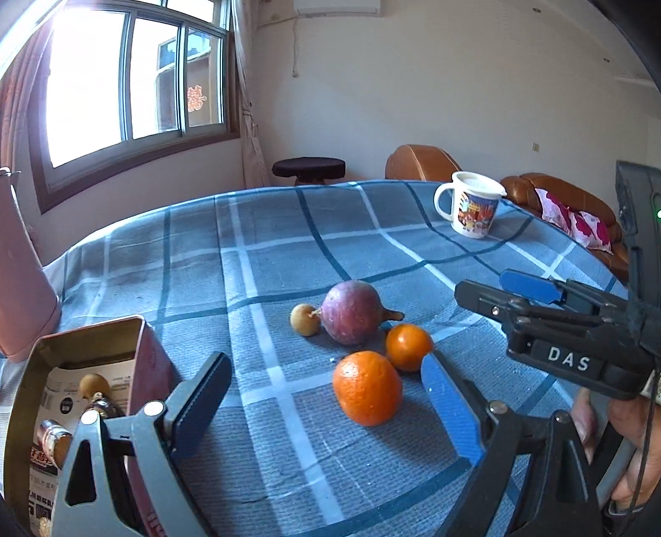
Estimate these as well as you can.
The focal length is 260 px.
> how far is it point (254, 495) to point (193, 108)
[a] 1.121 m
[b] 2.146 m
b
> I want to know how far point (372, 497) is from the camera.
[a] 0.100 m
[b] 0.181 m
a
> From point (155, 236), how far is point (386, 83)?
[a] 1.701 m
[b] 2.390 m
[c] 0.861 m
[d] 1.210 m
b
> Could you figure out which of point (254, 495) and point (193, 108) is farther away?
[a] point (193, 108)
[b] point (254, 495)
a
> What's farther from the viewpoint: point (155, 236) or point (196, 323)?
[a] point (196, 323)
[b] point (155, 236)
b
